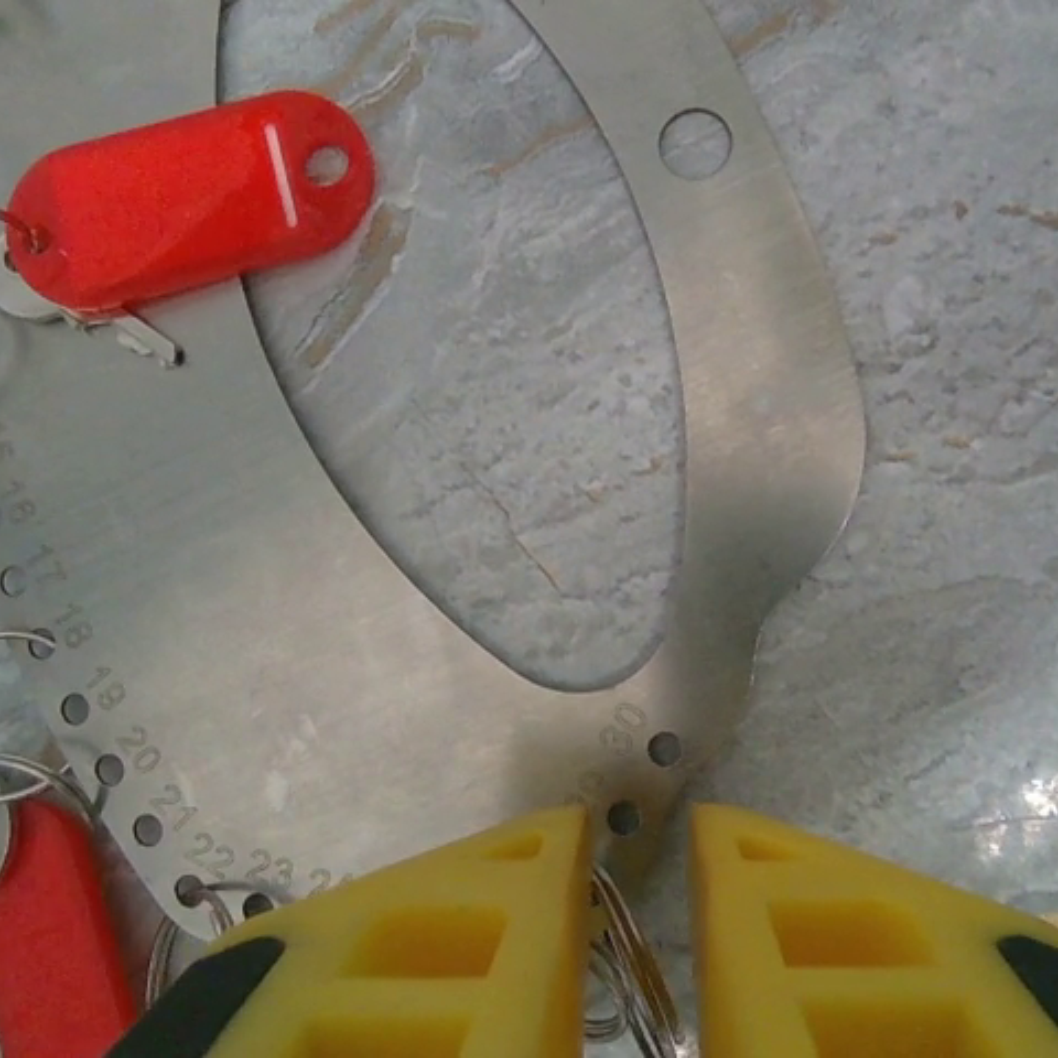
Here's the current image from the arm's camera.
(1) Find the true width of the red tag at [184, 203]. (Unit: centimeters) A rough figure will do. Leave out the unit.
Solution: 2
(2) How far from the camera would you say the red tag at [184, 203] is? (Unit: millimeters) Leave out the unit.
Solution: 111
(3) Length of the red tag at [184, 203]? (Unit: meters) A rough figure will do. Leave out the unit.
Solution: 0.05
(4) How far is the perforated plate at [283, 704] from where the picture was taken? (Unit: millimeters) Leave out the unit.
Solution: 114
